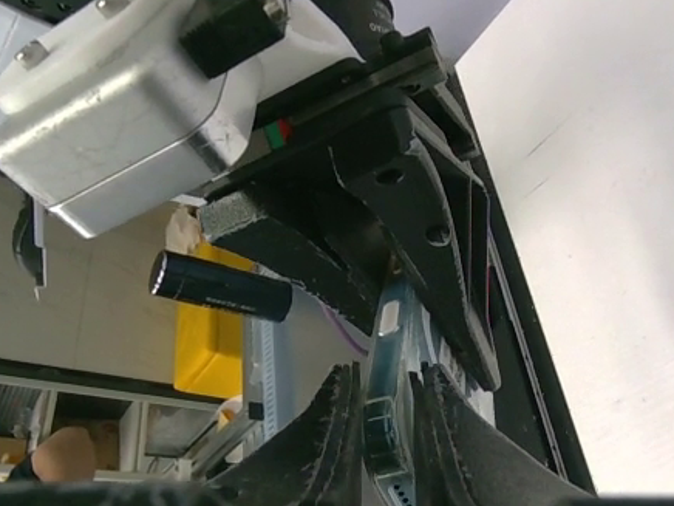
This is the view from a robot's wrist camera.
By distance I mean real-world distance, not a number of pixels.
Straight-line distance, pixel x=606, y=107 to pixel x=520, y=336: 21.4 centimeters.
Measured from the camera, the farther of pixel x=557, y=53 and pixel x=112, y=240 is pixel x=112, y=240.
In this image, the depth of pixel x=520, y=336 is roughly 52.4 centimeters.
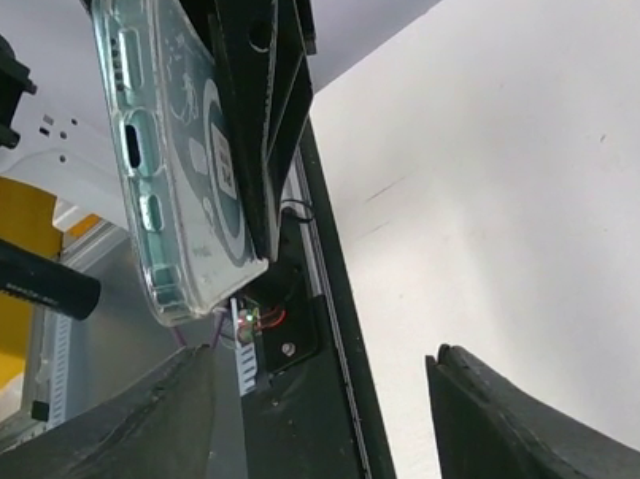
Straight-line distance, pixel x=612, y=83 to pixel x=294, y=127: 40.7 centimeters.
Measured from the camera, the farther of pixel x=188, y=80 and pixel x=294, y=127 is pixel x=294, y=127.
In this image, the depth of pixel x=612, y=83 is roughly 54.3 centimeters.
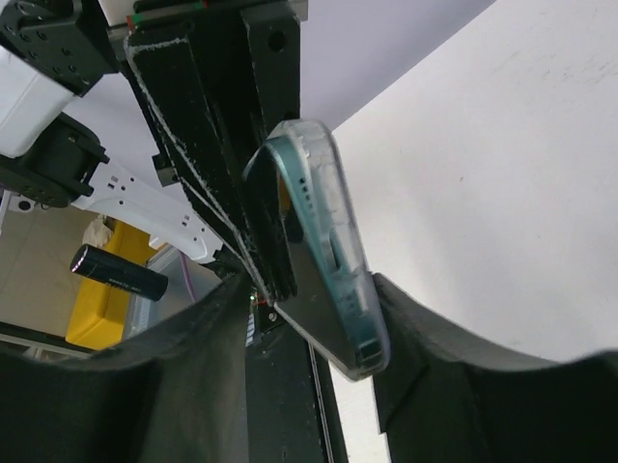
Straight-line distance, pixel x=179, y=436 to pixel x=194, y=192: 14.6 centimeters.
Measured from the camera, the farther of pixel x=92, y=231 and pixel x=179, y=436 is pixel x=92, y=231.
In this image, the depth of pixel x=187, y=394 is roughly 6.8 centimeters.
